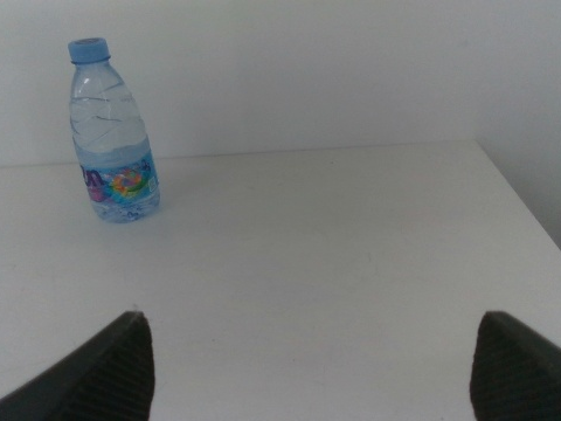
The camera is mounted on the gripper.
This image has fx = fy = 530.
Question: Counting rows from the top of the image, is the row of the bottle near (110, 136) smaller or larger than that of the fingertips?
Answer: smaller

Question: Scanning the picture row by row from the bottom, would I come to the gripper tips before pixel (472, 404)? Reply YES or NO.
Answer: NO

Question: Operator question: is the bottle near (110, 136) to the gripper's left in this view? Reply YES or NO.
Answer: YES

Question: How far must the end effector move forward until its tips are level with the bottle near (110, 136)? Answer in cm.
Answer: about 36.8 centimetres

